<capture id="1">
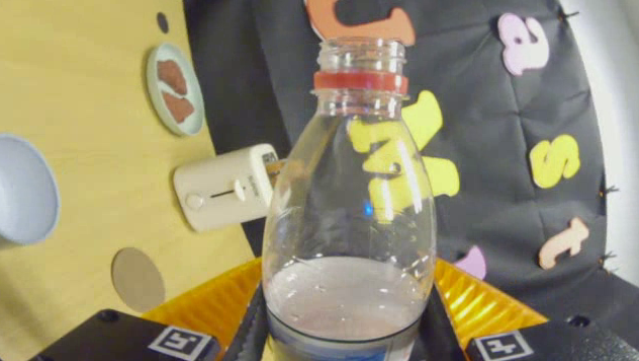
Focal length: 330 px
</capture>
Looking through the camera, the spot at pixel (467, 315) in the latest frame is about 3.7 in away.
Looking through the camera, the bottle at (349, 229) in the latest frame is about 3.8 in away.
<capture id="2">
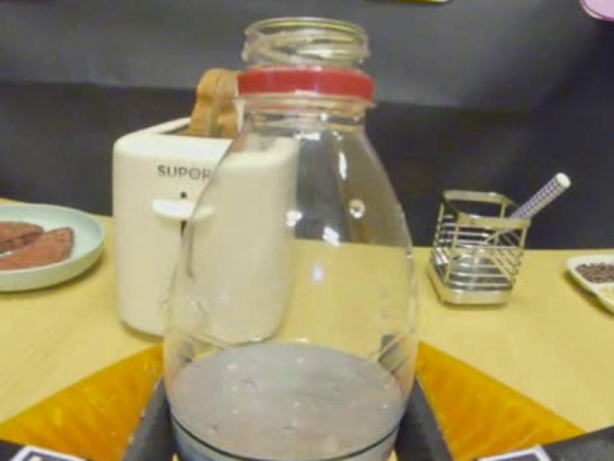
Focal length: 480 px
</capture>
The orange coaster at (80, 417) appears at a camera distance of 3.9 in.
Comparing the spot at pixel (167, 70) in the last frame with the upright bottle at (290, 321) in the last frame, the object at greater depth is the spot at pixel (167, 70) in the last frame.
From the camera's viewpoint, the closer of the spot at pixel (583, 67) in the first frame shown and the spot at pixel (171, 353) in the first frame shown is the spot at pixel (171, 353) in the first frame shown.
